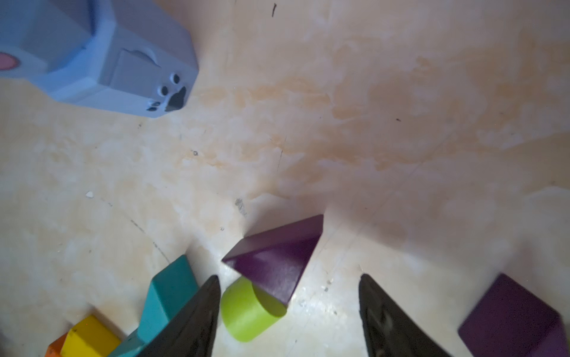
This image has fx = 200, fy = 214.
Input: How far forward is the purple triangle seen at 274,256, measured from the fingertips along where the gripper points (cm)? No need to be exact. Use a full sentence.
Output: To be level with the purple triangle seen at 274,256, the gripper must still advance 1 cm.
